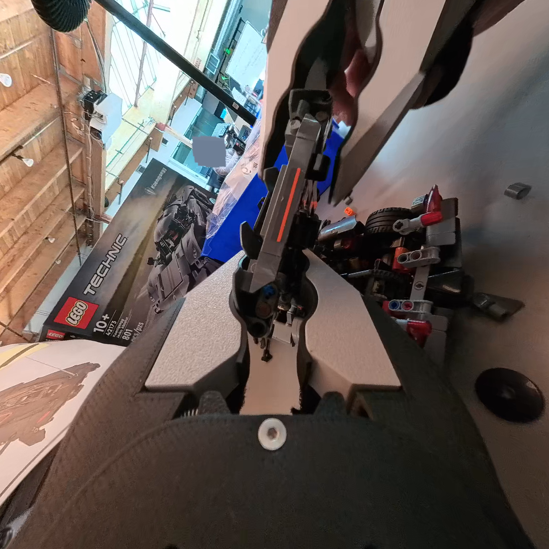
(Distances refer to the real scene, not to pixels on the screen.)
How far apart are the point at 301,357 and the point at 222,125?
333.9 cm

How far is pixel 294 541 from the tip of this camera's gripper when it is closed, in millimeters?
129

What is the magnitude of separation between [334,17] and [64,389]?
364 mm

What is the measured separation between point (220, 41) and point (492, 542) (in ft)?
22.49

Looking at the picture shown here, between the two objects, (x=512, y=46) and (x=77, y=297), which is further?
(x=77, y=297)

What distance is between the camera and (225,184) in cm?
38.5

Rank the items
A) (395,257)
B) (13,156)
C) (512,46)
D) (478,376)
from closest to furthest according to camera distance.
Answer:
1. (478,376)
2. (395,257)
3. (512,46)
4. (13,156)

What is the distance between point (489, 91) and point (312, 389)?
11.62 inches

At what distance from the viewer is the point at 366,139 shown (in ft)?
0.37

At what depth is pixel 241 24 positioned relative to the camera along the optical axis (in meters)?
4.50

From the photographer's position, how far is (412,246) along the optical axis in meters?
0.16

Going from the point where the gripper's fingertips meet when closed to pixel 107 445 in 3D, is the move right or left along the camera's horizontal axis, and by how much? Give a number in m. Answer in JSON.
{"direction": "left", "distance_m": 0.037}

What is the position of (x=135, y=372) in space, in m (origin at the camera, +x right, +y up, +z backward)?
(-0.040, -0.028, -0.066)

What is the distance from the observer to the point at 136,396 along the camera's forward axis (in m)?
0.06

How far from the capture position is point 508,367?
0.12 meters

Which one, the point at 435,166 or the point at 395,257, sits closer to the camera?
the point at 395,257

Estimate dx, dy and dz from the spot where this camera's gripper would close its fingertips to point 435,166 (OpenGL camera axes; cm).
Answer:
(14.3, 8.0, -5.3)

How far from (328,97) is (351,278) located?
0.401 feet

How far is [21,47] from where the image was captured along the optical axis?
105.93 inches

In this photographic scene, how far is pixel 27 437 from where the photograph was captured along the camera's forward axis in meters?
0.19

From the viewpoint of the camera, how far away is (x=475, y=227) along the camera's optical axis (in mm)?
158

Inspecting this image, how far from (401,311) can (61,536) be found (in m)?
0.15

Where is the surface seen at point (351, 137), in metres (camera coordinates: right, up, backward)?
(0.038, 0.067, -0.113)

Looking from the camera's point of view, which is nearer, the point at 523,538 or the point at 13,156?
the point at 523,538

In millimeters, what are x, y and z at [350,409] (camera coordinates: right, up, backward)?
(21, -38, -65)

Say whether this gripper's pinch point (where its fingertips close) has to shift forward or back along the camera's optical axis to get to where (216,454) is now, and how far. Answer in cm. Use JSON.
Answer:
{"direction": "back", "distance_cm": 10.5}

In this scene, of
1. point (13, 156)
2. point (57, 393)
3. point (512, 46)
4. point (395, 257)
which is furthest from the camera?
point (13, 156)
